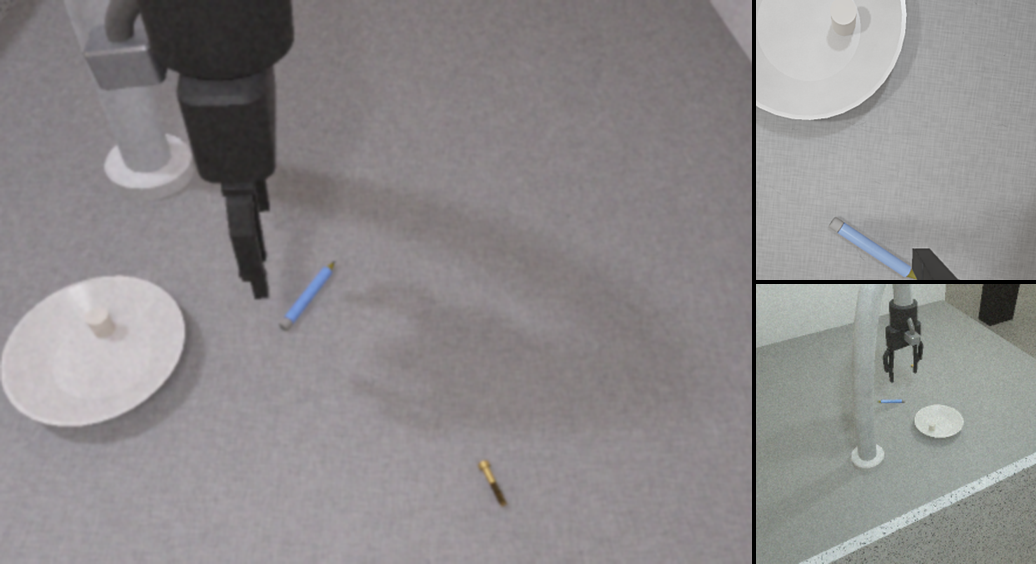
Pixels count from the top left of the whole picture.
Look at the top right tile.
Prompt: Report the depth value at the pen. Tell me briefly.
Response: Estimated at 24 cm.

Prompt: Is the plate on the left or right of the gripper as seen in the photo? Tell me briefly.
Response: The plate? left.

Prompt: How far does the cap sit from the gripper fingertips? Tell me briefly.
Response: 16 cm away.

Prompt: For the next grasp on the pen, shift left or shift right? Tell me briefly.
Response: Confirmed: right.

Prompt: What's the approach-axis offset to the plate from the fingertips? Tell me briefly.
Response: Something like 10 cm.

Prompt: As the gripper's camera sees it, which way, up or down, to aim at the plate? Tell me briefly.
Response: Nudge it up.

